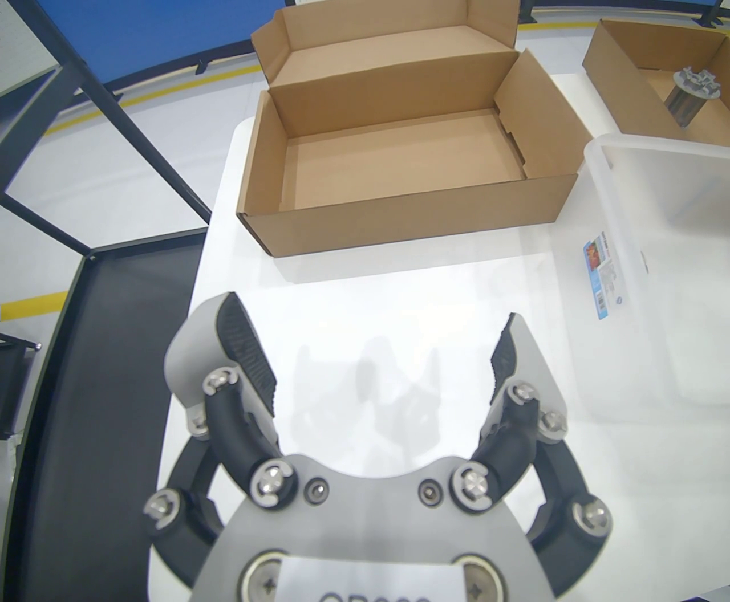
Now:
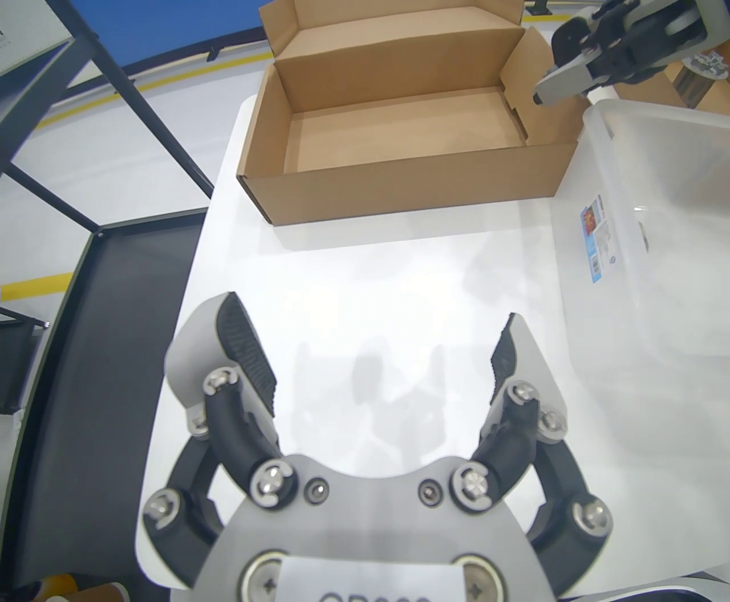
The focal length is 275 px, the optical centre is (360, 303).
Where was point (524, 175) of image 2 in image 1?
[525, 204]
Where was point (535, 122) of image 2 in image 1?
[532, 150]
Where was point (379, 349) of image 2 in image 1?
[386, 385]
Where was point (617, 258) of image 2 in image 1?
[622, 296]
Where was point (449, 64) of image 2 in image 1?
[444, 88]
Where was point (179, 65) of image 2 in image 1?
[167, 79]
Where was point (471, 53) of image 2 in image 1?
[466, 77]
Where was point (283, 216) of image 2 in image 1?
[284, 249]
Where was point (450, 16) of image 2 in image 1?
[443, 37]
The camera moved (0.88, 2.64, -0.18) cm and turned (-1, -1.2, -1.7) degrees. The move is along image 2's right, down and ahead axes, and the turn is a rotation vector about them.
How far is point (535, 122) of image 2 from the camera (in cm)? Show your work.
In image 1: (532, 150)
Lens distortion: too large to triangulate
Depth ~ 28.1 cm
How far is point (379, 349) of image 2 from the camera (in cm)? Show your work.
In image 1: (386, 385)
Lens distortion: small
Without the rotation = (386, 385) rotated by (1, 1.2, 1.7) degrees = (389, 381)
Parallax in y = 381 - 349 = 32 px
Pixels from centre = 381 - 303 = 78 px
Depth = (focal length * move down - pixels from centre * move ahead) / parallax = (275 * 2.64 - 78 * (-0.18)) / 32 = (726 - (-14.04)) / 32 = 740.04 / 32 = 23.1 cm
